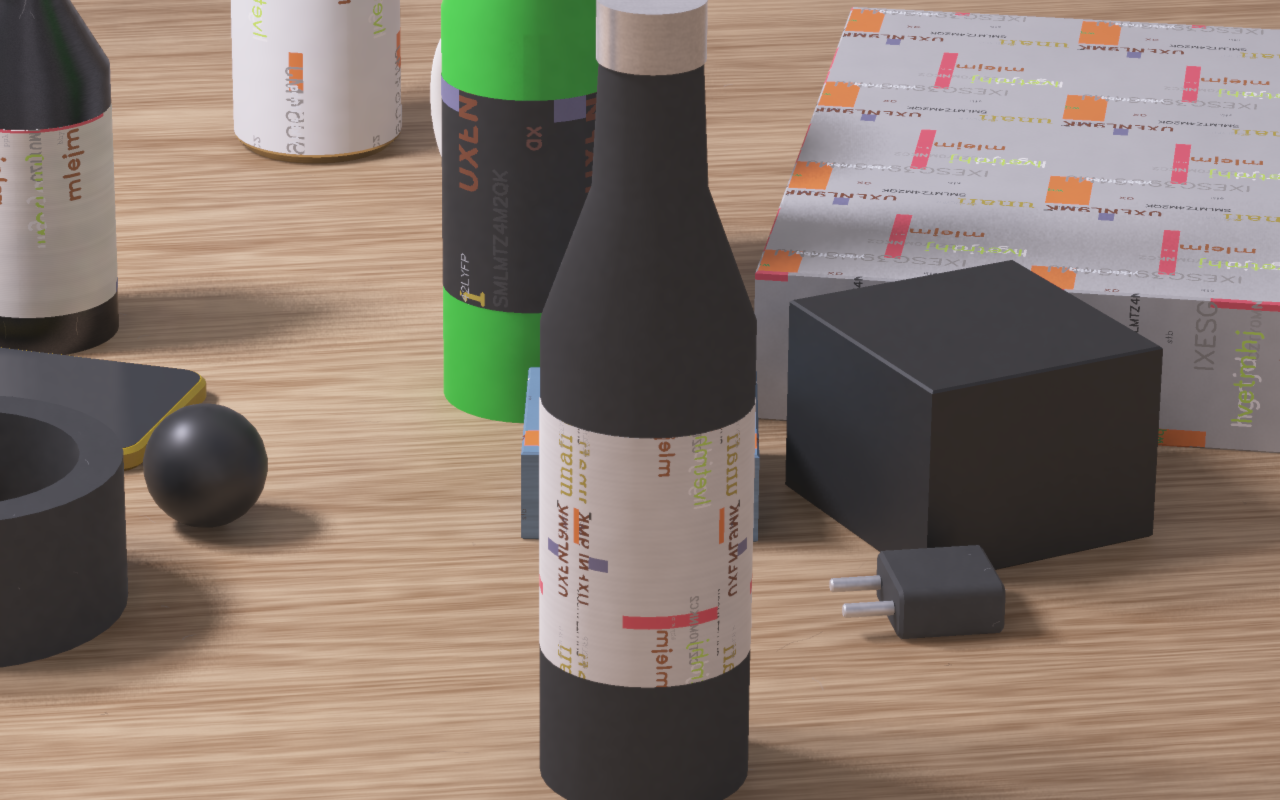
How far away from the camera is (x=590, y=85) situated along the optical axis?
155.4 centimetres

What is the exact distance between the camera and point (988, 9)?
2031 millimetres

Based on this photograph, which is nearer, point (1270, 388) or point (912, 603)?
point (912, 603)

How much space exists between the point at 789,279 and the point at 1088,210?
0.407 feet

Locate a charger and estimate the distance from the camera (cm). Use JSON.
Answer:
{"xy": [931, 592], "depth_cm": 142.7}

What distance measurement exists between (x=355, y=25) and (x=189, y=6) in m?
0.227

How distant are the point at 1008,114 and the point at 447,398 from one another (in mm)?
257

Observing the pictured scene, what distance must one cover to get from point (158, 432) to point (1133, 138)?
40.8 centimetres

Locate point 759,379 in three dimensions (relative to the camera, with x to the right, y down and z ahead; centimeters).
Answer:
(4.0, -0.7, 159.0)

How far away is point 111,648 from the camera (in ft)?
4.666

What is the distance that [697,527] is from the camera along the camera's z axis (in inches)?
50.93

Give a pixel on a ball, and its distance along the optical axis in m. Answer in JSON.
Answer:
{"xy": [205, 465], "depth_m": 1.483}

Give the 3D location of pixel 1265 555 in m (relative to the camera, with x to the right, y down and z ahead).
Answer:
(0.199, 0.049, 1.495)

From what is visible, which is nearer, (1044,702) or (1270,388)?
(1044,702)

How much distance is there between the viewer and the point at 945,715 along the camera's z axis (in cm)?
138.5

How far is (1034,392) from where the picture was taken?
4.804 ft

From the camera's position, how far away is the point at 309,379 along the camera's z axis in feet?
5.335

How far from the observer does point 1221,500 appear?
1535 mm

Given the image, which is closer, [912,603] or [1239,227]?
[912,603]
